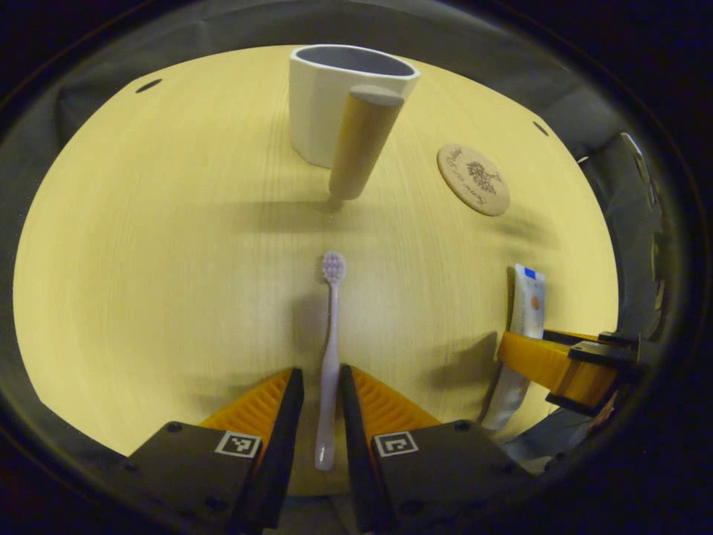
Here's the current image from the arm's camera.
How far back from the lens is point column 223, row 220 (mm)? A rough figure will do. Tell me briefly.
About 138 mm.
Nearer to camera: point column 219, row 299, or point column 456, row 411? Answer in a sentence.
Point column 219, row 299 is closer.
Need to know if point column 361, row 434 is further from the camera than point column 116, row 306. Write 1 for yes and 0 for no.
0
